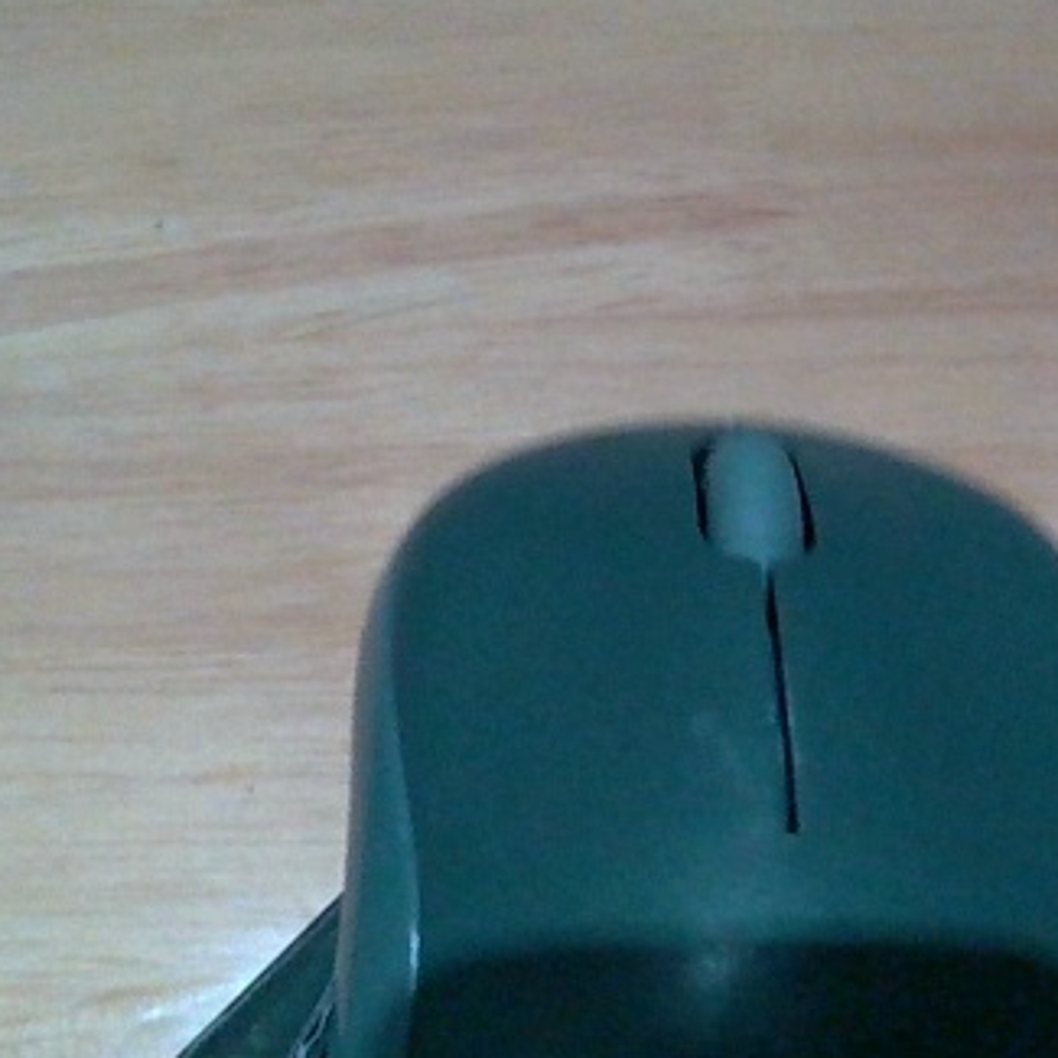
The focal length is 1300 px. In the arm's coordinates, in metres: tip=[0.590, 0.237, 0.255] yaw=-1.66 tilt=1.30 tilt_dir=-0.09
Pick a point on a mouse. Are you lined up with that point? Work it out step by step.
Mouse: at (766, 916)
Where the gripper would land, going straight down: (720, 924)
Gap right in the picture: about -0.001 m
Gap up in the picture: about -0.013 m
Picture right, in the arm's axes = (cos(yaw), sin(yaw)) = (cos(-1.66), sin(-1.66)) = (-0.089, -0.996)
Picture up, in the arm's axes = (-sin(yaw), cos(yaw)) = (0.996, -0.089)
Move = gap right * picture right + gap up * picture up = -0.001 * (-0.089, -0.996) + (-0.013) * (0.996, -0.089) = (-0.013, 0.002) m
Target = tip + move = (0.590, 0.237) + (-0.013, 0.002) = (0.577, 0.239) m
Length of the move = sqrt((-0.013)^2 + 0.002^2) = 0.013 m
Lined up (within 0.02 m)? 0.013 < 0.02, so yes
